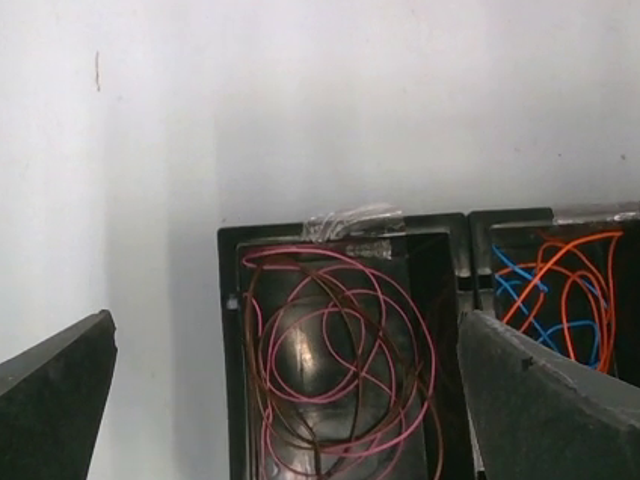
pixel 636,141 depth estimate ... 15 inches
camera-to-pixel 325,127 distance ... 15 inches
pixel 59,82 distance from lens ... 14 inches
